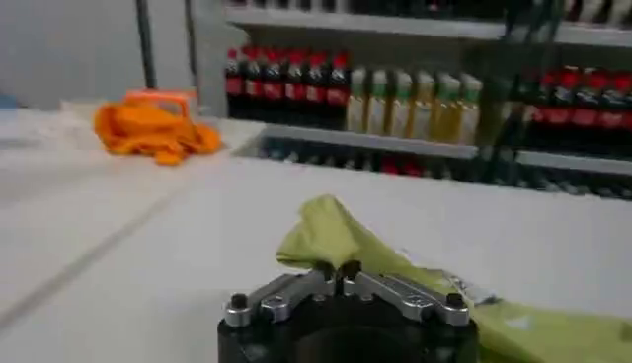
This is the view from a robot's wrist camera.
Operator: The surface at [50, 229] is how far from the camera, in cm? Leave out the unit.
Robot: 37.7
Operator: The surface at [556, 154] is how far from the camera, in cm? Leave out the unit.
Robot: 100.2
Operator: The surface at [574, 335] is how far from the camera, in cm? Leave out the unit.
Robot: 26.3
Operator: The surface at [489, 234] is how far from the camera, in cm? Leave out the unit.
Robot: 43.1
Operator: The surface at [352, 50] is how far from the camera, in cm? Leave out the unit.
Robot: 128.3
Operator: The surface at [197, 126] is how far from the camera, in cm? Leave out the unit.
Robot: 70.8
